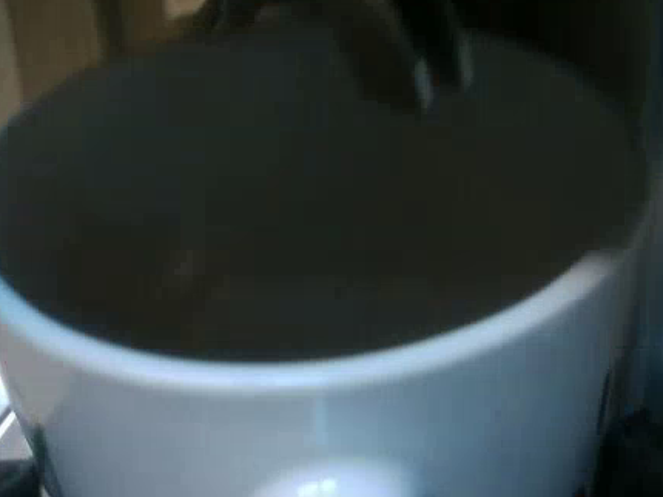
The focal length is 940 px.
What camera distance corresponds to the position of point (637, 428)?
10.5 centimetres

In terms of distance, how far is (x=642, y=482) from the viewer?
0.321ft

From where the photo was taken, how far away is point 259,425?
0.285ft

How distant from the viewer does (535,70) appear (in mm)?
133
